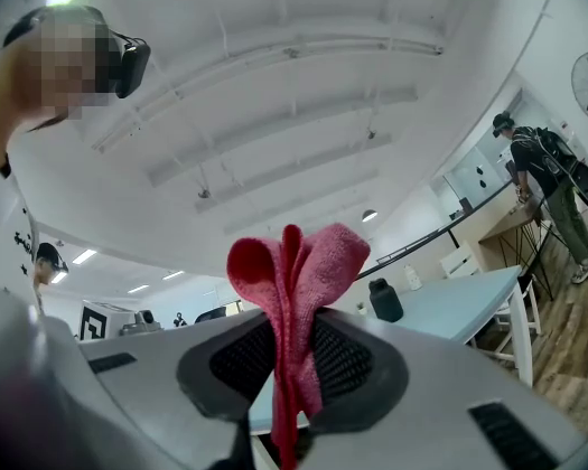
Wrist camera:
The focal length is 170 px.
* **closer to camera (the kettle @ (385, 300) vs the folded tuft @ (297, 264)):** the folded tuft
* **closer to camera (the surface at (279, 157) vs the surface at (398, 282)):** the surface at (398, 282)
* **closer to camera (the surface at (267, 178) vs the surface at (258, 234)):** the surface at (267, 178)
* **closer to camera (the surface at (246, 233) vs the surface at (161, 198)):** the surface at (161, 198)
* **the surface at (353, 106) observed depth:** 2.50 m
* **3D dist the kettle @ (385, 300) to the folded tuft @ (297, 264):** 0.82 m
